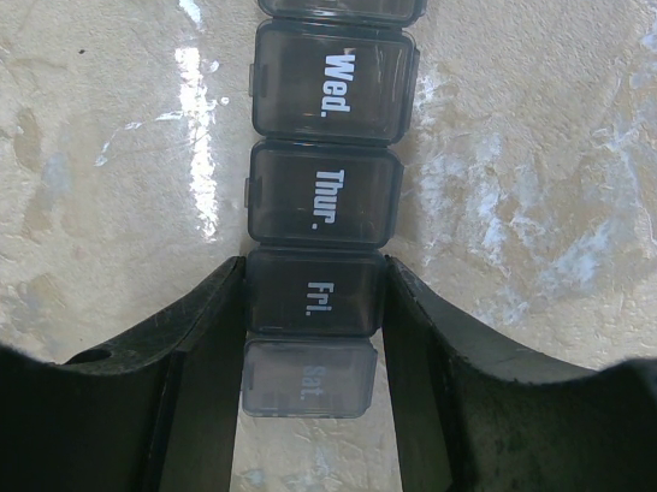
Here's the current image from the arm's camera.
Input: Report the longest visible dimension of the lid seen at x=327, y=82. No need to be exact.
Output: 4 centimeters.
